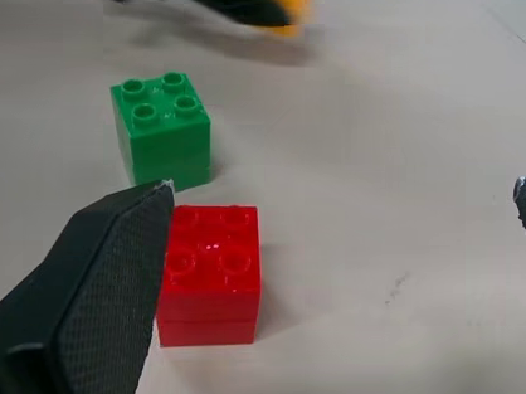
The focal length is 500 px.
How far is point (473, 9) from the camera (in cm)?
35.7
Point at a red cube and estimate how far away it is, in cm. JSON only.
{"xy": [210, 282], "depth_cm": 14.1}
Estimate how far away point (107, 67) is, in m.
0.25
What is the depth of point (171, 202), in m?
0.10
